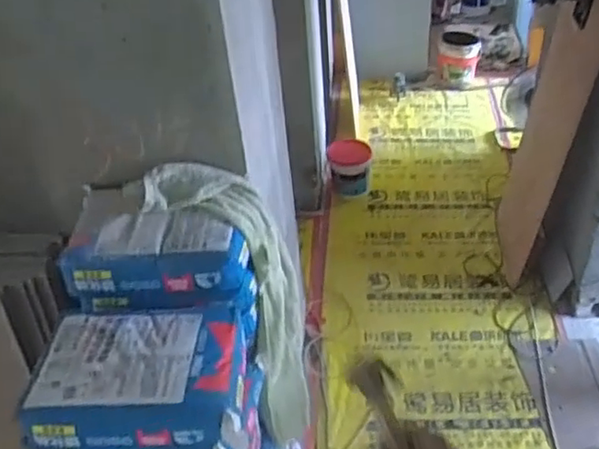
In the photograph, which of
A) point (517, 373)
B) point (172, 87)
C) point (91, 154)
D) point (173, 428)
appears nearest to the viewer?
point (173, 428)

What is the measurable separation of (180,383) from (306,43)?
1953 mm

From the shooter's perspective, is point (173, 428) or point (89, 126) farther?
point (89, 126)

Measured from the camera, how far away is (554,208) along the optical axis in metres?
2.535

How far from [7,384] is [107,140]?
2.812ft

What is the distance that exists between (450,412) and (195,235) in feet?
4.937

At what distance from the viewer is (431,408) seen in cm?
247.0

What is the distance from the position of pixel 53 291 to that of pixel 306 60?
5.358 ft

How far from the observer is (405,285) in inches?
115.13

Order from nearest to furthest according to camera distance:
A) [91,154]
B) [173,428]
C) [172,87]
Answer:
[173,428] → [172,87] → [91,154]

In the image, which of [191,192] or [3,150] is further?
[3,150]

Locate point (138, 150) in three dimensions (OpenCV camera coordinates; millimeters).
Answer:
(-381, -182, 1567)

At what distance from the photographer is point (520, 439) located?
7.648ft

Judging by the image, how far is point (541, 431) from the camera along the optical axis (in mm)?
2348

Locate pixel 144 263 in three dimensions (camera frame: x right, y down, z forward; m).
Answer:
(-0.331, 0.084, 1.432)

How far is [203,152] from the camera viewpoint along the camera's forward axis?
153.9 centimetres

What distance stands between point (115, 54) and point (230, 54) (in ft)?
0.836

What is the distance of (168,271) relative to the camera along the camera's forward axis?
1.432 metres

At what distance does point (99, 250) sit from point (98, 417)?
36.9cm

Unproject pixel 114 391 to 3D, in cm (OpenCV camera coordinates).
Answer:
(-34.2, 31.4, 126.0)

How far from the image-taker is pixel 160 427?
4.108ft

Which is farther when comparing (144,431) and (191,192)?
(191,192)

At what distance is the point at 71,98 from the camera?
1.513 m
